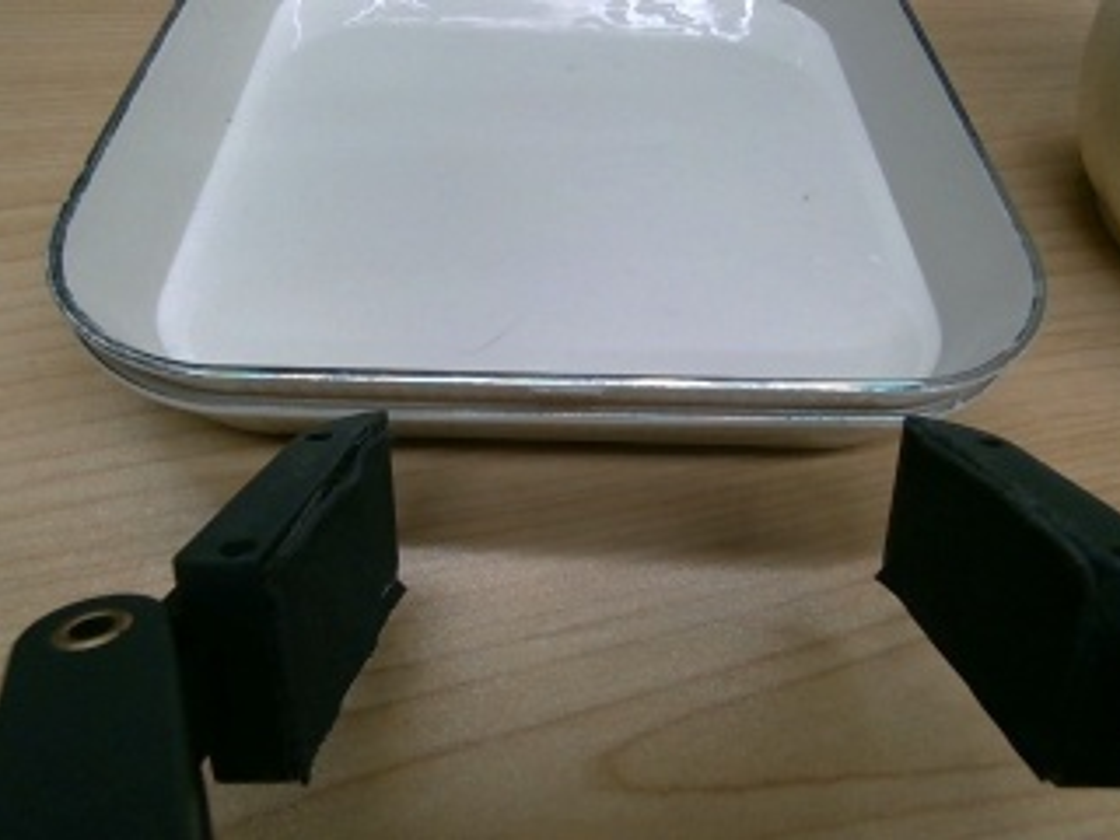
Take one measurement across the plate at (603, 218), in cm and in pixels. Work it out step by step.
Actual size ~ 15.3 cm
Edge pixels: (57, 222), (1016, 222)
Size in pixels = 1016 - 57 = 959 px
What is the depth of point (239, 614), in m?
0.063
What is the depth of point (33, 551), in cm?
10.9
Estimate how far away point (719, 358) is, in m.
0.133
